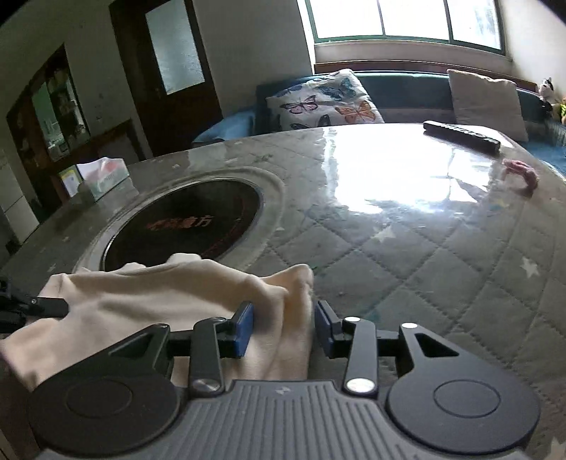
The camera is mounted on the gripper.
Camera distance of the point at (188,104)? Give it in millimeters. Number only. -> 2090
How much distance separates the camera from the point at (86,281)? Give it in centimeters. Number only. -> 21.9
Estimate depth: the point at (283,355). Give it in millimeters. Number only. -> 134
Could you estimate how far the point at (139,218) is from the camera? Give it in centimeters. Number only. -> 37.0
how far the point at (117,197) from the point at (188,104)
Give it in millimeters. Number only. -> 2076
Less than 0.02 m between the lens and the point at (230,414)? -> nope
